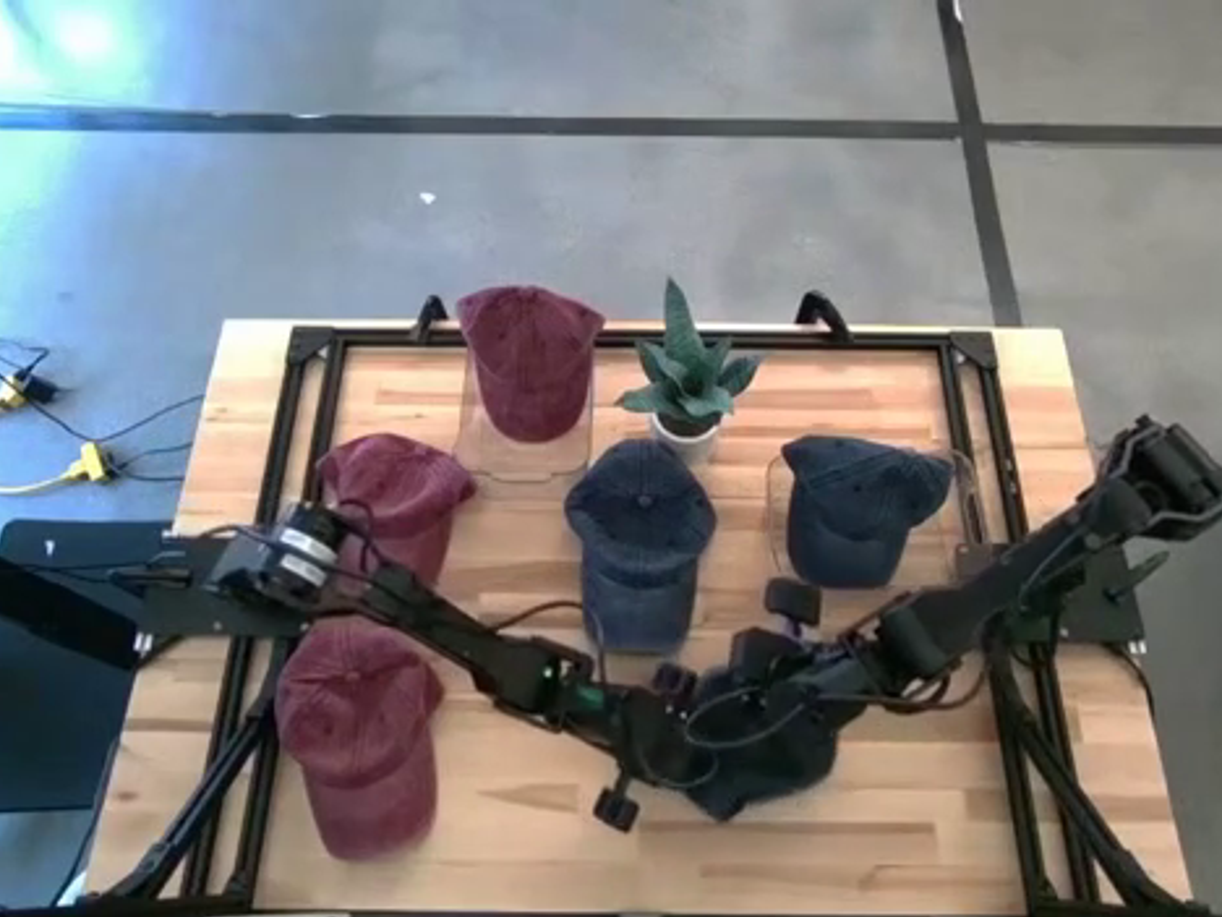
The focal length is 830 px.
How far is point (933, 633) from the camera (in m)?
0.681
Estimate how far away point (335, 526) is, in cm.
72.4
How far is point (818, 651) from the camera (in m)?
0.776
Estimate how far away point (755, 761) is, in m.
0.776
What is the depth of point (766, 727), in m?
0.786
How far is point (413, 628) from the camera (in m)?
0.715
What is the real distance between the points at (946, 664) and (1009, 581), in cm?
8.4
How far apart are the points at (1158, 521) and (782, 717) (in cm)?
33.2
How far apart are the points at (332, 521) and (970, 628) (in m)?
0.541
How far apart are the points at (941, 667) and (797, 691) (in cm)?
11.7
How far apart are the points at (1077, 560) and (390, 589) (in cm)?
55.4
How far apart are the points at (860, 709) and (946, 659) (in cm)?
8.3
